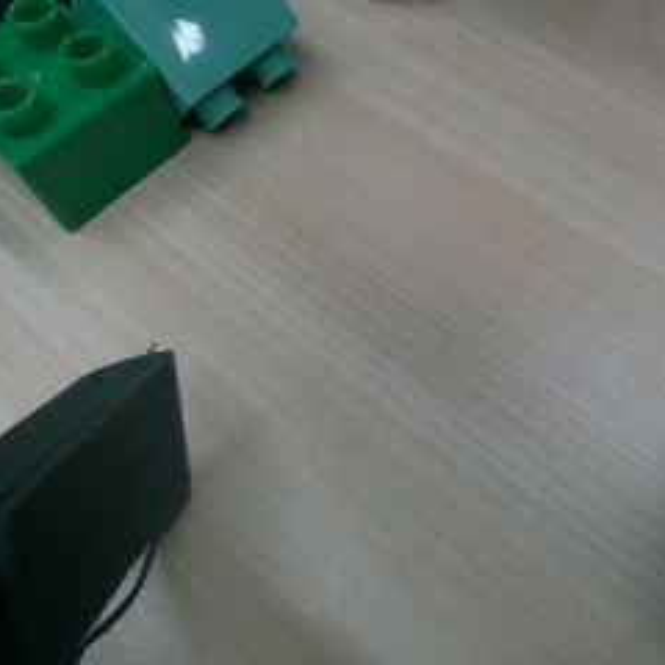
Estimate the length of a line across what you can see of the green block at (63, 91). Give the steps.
True size ≈ 2.9 cm
Endpoints: (2, 158), (113, 38)
Apparent size = √((113 − 2)² + (158 − 38)²) = 163 px
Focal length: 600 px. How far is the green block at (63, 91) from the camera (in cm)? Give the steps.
Depth = focal length × true size ÷ apparent size = 600 × 2.9 ÷ 163 = 10.7 cm
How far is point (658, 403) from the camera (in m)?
0.103
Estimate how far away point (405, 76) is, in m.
0.139
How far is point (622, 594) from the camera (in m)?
0.089
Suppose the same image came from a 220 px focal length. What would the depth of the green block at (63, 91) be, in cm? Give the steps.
Depth = focal length × true size ÷ apparent size = 220 × 2.9 ÷ 163 = 3.9 cm
